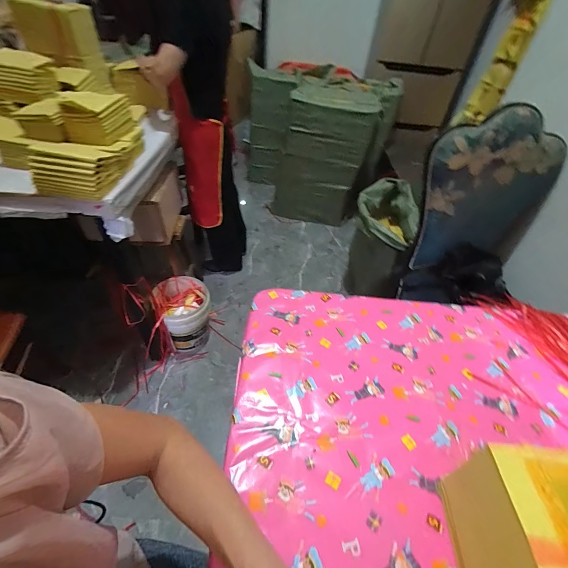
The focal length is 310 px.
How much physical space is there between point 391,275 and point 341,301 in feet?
2.738

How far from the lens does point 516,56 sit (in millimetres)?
1776

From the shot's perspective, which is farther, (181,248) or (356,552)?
(181,248)

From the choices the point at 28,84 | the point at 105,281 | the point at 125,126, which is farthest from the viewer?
the point at 105,281

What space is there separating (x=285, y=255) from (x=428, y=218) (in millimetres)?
1039

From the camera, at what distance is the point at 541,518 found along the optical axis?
32.9 cm

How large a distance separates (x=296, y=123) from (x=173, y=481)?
1908 millimetres

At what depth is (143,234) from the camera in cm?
120.6

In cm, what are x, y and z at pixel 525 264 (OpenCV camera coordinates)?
(93.1, -7.4, 118.8)

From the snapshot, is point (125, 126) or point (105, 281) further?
point (105, 281)

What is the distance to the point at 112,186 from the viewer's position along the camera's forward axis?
843 mm

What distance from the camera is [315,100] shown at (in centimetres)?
165.4

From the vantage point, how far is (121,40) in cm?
169.2

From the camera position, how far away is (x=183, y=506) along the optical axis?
1.076 ft

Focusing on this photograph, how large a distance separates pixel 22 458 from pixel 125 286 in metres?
0.959

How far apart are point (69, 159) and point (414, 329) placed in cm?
92.6

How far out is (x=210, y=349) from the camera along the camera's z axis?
1456 mm

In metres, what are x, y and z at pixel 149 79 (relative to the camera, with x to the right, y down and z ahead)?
(-0.495, -0.754, 1.135)

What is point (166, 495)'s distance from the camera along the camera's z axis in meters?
0.334

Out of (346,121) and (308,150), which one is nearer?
(346,121)

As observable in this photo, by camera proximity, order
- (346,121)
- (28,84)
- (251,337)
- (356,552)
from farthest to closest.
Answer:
(346,121)
(28,84)
(251,337)
(356,552)

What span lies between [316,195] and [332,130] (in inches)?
16.02

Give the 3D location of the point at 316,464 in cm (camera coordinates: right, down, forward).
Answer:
(5.1, 28.4, 48.4)
